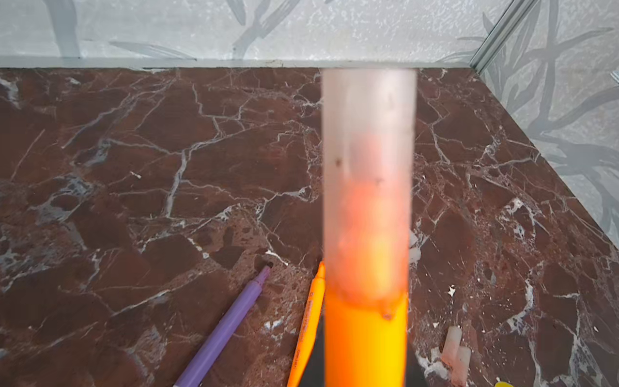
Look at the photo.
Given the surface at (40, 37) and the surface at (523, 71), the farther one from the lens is the surface at (523, 71).
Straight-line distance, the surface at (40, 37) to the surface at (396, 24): 0.53 m.
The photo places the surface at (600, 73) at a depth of 0.55 m.
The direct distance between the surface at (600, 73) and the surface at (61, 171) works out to 0.86 m.
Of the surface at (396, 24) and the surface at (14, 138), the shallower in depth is the surface at (14, 138).
